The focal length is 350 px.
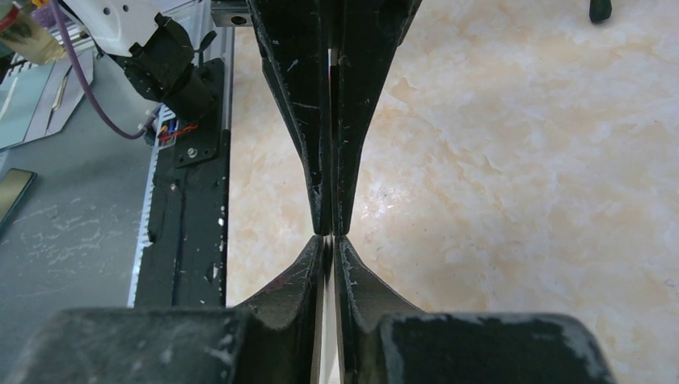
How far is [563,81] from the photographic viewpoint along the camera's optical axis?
0.375 meters

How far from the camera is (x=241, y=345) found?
0.031 m

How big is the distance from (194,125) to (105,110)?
0.230 meters

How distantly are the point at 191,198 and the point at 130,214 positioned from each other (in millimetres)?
97

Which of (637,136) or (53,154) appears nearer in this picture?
(637,136)

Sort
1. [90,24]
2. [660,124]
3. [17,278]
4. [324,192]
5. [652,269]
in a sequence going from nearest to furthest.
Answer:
[324,192], [652,269], [660,124], [90,24], [17,278]

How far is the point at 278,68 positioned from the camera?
94mm

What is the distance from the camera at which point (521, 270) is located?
30.7cm

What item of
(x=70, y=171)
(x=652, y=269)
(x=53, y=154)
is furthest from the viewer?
(x=53, y=154)

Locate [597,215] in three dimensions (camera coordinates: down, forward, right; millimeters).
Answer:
(21, 308, 229)

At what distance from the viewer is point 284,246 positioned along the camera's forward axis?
1.279 feet

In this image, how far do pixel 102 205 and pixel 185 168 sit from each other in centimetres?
14.3

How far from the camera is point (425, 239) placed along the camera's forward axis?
13.59 inches

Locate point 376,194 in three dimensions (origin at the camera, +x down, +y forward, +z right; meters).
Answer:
(0.003, 0.384, 0.040)

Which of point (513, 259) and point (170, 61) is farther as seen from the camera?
point (170, 61)

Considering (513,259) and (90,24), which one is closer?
(513,259)

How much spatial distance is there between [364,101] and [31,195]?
691mm

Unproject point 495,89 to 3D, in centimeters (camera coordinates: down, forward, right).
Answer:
(-11.7, 39.6, 17.7)

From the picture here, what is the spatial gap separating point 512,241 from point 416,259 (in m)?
0.088

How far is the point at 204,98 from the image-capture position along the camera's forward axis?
1.649ft

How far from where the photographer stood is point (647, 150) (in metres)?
0.319

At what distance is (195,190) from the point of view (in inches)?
18.27

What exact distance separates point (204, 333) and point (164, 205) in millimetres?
485
